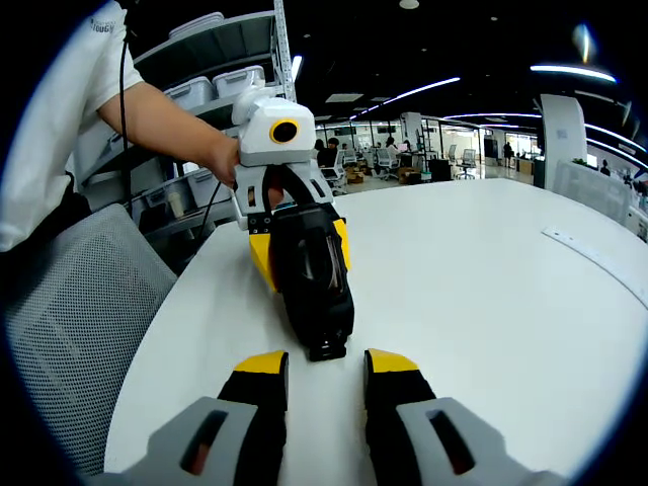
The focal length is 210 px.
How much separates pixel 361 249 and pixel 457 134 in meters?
6.548

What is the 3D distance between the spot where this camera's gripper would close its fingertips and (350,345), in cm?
1.5

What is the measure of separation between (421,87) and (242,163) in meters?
5.548

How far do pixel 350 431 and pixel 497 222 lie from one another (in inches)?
14.53

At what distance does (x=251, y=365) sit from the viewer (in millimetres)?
87

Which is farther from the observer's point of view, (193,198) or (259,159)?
(193,198)

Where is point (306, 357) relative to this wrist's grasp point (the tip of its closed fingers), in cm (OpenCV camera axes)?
(-1.8, 1.0, 0.5)

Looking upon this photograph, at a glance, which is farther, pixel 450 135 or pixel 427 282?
pixel 450 135

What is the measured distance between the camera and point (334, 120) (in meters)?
5.210

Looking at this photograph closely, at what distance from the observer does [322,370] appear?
120 millimetres

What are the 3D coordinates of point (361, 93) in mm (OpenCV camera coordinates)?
(863, -3908, 4236)

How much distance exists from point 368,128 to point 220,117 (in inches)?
208.16

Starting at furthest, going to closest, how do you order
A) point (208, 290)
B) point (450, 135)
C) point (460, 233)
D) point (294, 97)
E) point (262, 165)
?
point (450, 135) > point (294, 97) > point (460, 233) > point (208, 290) > point (262, 165)

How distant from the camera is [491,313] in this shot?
0.417ft

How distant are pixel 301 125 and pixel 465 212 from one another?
0.331 meters

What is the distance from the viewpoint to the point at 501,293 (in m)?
0.142

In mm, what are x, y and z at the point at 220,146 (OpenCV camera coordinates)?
(-135, -132, 223)

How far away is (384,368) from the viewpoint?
0.273 ft

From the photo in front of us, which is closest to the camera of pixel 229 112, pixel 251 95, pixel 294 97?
pixel 251 95

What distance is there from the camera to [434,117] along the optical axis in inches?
183.16

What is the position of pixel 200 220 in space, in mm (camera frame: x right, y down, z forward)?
(-635, -154, 938)

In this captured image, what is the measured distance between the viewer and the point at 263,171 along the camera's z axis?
199mm

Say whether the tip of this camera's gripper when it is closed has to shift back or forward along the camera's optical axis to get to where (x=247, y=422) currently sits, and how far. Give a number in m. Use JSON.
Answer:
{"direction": "back", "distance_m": 0.077}

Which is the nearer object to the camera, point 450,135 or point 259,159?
point 259,159

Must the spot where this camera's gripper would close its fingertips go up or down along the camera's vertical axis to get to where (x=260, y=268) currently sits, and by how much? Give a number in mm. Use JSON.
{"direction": "up", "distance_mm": 47}

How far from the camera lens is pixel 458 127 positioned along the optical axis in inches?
181.86

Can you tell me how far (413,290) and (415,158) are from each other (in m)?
5.395
